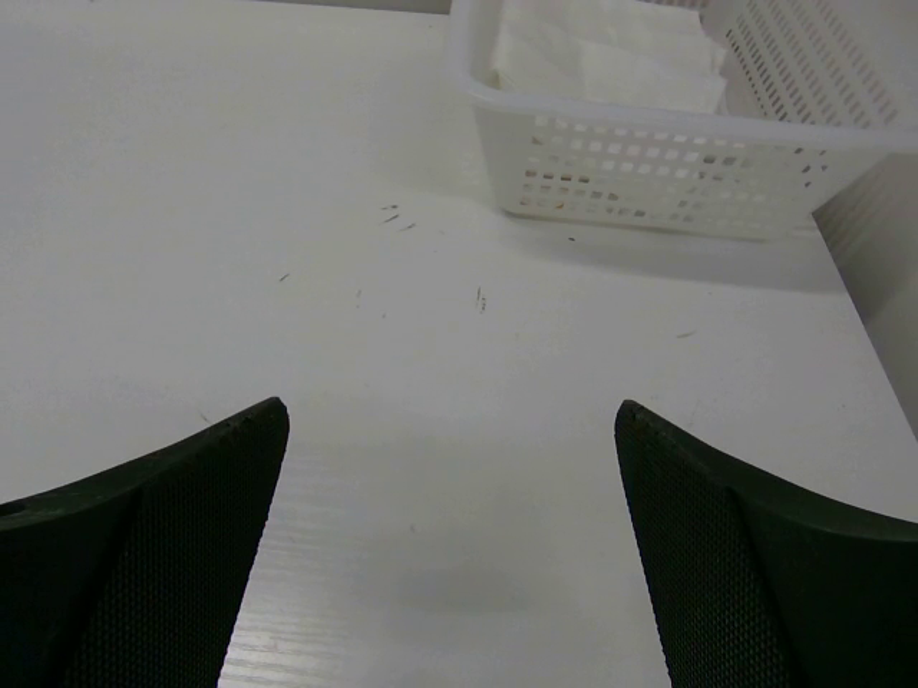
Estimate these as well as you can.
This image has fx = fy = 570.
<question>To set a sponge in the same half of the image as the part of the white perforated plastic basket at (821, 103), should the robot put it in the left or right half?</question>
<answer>right</answer>
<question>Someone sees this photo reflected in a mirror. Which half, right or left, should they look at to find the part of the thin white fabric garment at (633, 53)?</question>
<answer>left</answer>
